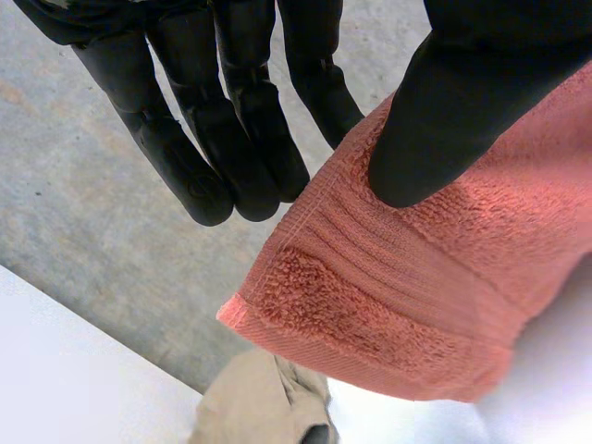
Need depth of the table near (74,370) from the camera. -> The distance between the lens and the table near (74,370) is 50.1 cm.
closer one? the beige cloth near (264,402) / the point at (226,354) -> Of the two, the beige cloth near (264,402) and the point at (226,354), the one nearest the camera is the beige cloth near (264,402).
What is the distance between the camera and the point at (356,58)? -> The camera is separated from the point at (356,58) by 70.8 cm.
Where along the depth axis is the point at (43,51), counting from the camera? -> The point at (43,51) lies at roughly 55.4 cm from the camera.
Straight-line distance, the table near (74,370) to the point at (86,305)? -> A straight line from the table near (74,370) to the point at (86,305) would be 14.3 cm long.
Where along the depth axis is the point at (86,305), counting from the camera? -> In camera coordinates, the point at (86,305) has a depth of 61.8 cm.
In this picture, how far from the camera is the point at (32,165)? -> The z-distance from the camera to the point at (32,165) is 57.1 cm.
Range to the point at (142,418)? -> The scene depth at the point at (142,418) is 52.3 cm.
